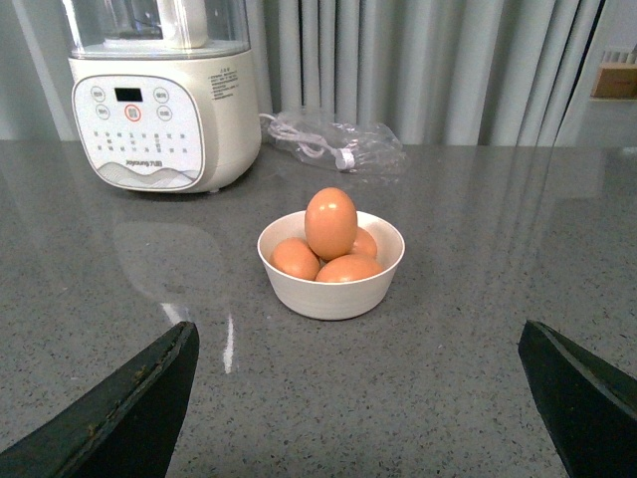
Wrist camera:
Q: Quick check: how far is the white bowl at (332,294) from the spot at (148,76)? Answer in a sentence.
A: The estimated distance from the spot at (148,76) to the white bowl at (332,294) is 314 mm.
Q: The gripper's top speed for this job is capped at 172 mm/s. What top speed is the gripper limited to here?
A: The gripper is limited to 172 mm/s.
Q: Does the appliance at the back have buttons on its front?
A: Yes, there are several round buttons on its front panel.
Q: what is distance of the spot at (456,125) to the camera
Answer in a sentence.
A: In this image, the depth of the spot at (456,125) is roughly 712 mm.
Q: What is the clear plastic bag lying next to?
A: The clear plastic bag is lying next to the white kitchen appliance.
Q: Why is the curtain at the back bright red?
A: It isn't red; it's pale grey.
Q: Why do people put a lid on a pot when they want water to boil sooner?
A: A lid traps heat and steam, so the water warms up faster.
